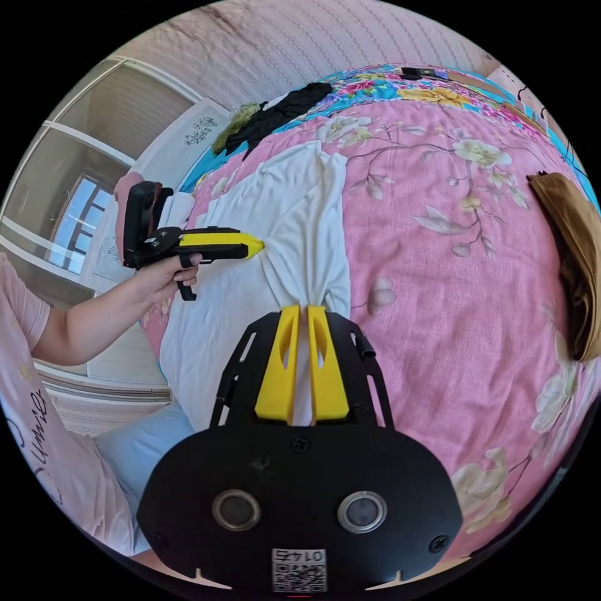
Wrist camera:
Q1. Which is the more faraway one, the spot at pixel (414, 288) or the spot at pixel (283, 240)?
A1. spot at pixel (283, 240)

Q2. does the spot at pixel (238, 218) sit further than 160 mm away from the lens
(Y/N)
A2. Y

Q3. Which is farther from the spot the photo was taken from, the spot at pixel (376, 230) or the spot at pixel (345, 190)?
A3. spot at pixel (345, 190)

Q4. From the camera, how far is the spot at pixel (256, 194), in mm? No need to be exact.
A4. 341

